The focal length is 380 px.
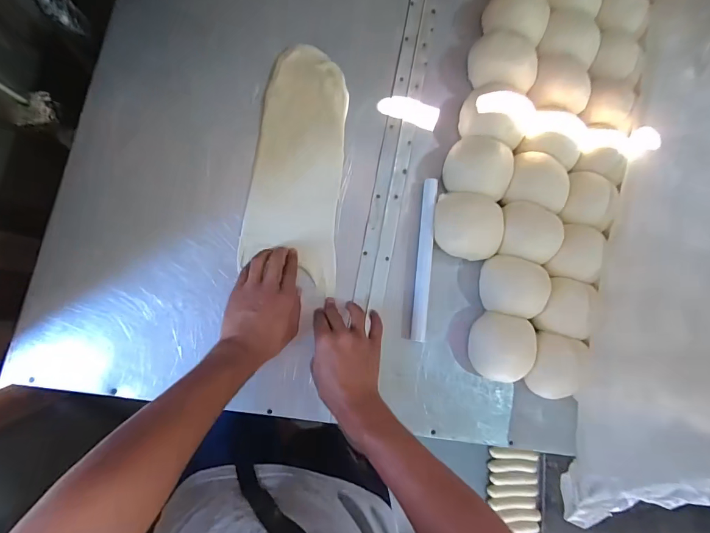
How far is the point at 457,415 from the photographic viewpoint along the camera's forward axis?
589mm

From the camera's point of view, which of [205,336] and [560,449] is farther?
[560,449]

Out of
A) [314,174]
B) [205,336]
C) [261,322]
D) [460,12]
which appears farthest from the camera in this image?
[460,12]

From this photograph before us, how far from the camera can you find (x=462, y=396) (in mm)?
592

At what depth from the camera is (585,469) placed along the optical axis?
57.0 cm

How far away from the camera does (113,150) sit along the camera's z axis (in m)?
0.487

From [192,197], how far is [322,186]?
181mm

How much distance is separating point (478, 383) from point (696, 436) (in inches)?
14.58

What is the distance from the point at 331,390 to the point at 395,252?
0.767 ft

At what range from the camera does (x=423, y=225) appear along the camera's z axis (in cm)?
58.3

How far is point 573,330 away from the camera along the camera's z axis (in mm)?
598

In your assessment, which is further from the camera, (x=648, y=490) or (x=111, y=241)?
(x=648, y=490)

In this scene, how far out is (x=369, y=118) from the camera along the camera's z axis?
23.19 inches

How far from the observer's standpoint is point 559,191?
0.607 meters

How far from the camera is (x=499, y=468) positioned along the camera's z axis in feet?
4.802

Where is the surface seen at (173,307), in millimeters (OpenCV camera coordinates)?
(-244, 55, 505)

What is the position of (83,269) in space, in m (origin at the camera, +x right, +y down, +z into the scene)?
(-0.344, 0.003, 0.477)

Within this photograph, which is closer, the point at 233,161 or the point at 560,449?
the point at 233,161

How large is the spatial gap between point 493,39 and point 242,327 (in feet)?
1.895

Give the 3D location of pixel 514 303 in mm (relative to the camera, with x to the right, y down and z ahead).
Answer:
(254, 59, 601)

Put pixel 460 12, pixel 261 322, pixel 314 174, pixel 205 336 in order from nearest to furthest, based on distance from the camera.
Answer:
pixel 261 322
pixel 205 336
pixel 314 174
pixel 460 12

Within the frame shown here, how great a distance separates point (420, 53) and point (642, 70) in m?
0.407

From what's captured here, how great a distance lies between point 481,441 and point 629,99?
60.7cm
